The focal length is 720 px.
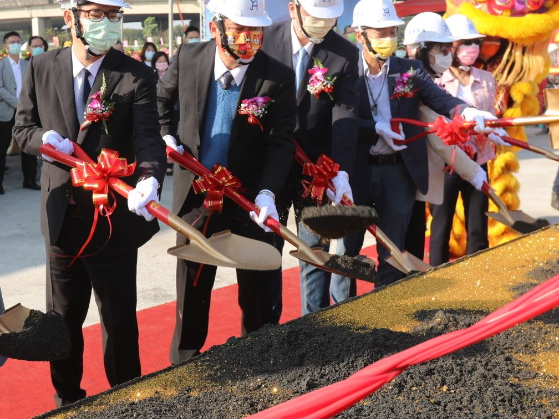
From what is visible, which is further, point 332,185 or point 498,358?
point 332,185

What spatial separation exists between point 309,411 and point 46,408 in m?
2.09

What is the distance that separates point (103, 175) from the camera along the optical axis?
8.31ft

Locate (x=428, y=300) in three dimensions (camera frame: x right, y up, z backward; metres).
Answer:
(0.53, -0.32, -2.70)

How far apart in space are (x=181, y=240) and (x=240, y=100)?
665 millimetres

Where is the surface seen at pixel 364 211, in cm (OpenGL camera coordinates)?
(36, -1, -316)

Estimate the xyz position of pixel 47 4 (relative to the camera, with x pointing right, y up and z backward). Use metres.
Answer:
(-12.73, 11.30, -37.69)

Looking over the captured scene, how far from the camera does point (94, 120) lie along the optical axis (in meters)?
2.71

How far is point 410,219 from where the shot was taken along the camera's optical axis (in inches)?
185

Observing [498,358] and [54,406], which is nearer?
[498,358]

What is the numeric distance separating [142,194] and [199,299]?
3.03 ft

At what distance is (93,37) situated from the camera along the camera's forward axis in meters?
2.66

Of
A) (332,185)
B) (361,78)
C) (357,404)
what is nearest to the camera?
(357,404)

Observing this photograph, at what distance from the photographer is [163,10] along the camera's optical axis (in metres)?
35.7

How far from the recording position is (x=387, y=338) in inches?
89.7

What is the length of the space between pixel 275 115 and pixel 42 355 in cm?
147

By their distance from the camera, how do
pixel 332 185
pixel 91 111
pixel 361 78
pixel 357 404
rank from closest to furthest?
pixel 357 404
pixel 91 111
pixel 332 185
pixel 361 78

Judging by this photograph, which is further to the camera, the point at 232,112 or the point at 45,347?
the point at 232,112

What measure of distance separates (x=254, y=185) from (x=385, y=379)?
5.94 feet

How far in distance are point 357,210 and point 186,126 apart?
831mm

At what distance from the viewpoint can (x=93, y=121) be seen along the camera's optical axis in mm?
2717

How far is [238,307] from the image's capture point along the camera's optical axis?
445 centimetres

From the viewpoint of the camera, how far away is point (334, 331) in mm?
2328
